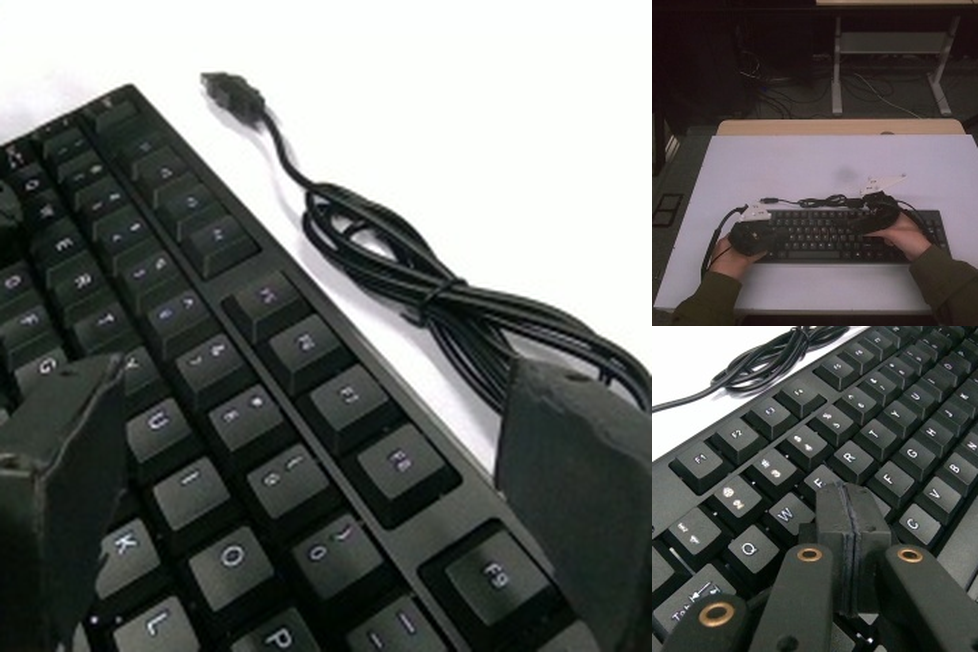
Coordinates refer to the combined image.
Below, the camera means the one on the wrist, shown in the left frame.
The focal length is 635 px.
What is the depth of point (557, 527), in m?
0.082
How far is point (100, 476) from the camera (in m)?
0.080
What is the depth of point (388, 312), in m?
0.183
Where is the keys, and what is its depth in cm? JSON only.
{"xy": [216, 382], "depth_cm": 15.3}
